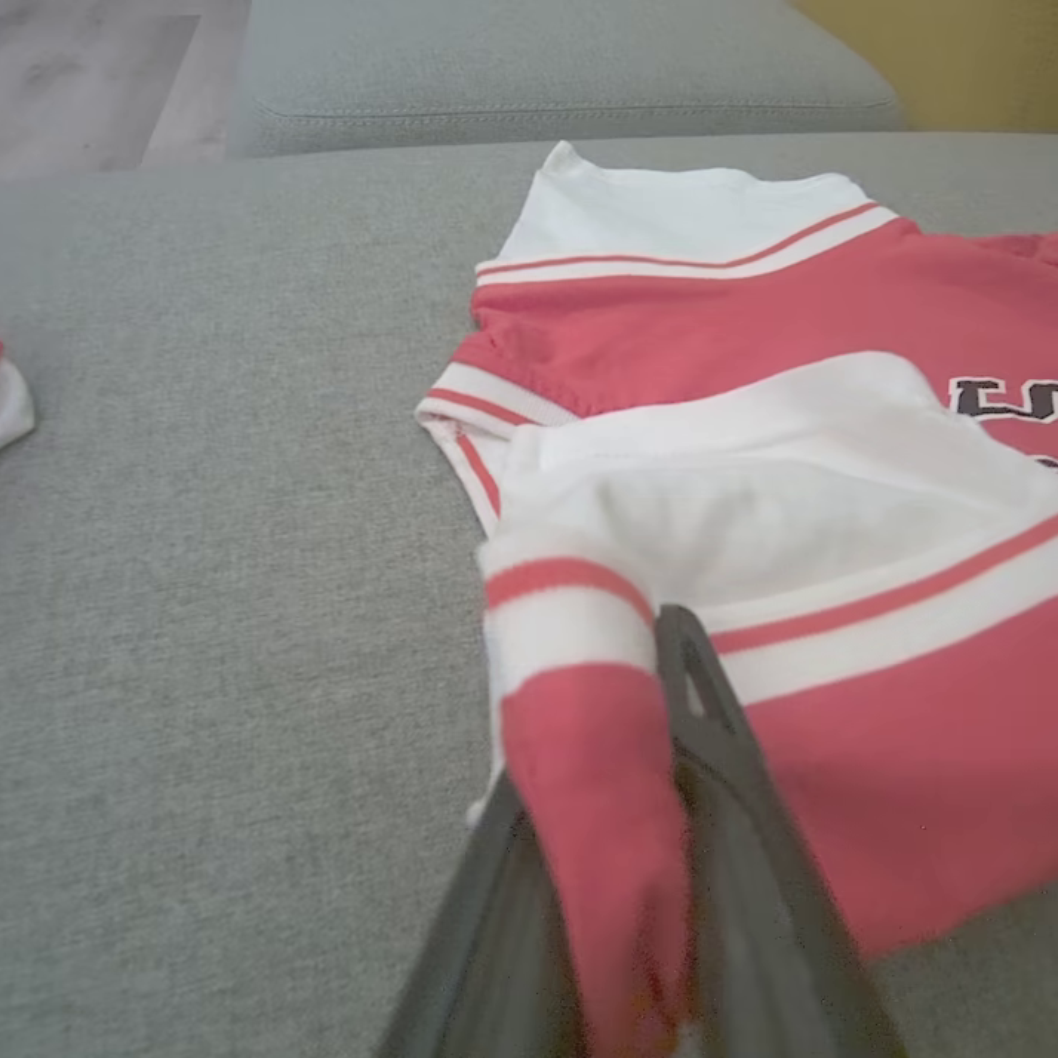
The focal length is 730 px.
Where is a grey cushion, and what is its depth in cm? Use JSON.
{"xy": [397, 71], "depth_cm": 50.0}
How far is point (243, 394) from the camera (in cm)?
20.8
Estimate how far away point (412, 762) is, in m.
0.148
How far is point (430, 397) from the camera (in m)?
0.203
